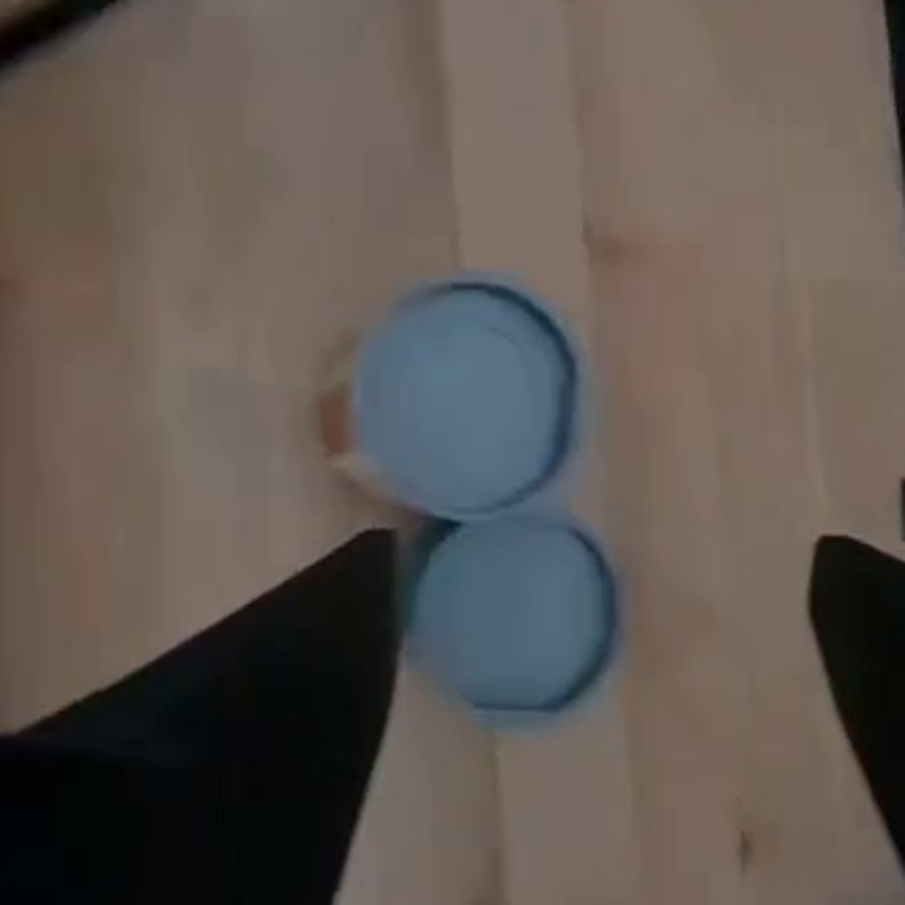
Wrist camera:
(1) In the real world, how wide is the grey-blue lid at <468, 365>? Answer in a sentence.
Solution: Edge to edge, the grey-blue lid at <468, 365> spans 2.4 inches.
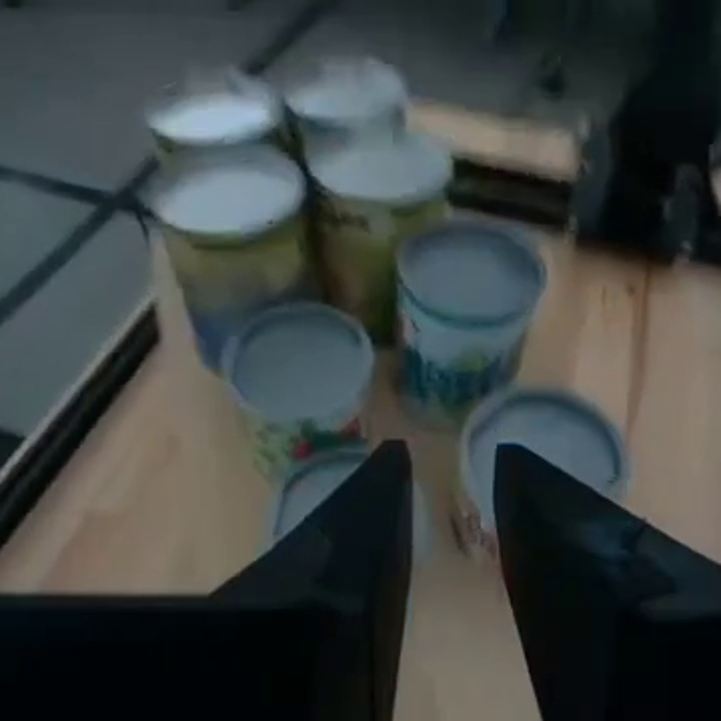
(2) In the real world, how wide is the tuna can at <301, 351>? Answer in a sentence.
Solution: Edge to edge, the tuna can at <301, 351> spans 2.3 inches.
